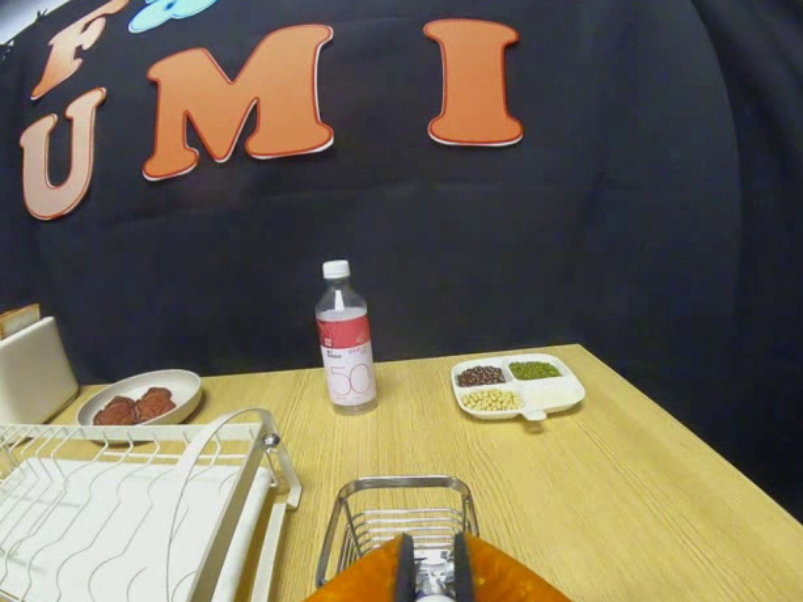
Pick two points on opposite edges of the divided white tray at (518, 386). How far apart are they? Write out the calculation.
Actual span ≈ 15.6 cm
Opposite edges: (452, 387), (583, 387)
Span in pixels = 583 − 452 = 131 px
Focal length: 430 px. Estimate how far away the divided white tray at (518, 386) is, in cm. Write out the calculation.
Depth = focal length × actual span ÷ span in pixels = 430 × 15.6 ÷ 131 = 51.2 cm
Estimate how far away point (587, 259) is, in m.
0.68
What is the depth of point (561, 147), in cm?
60.0
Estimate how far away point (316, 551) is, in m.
0.28
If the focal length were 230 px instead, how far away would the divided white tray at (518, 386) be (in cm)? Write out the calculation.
Depth = focal length × actual span ÷ span in pixels = 230 × 15.6 ÷ 131 = 27.4 cm
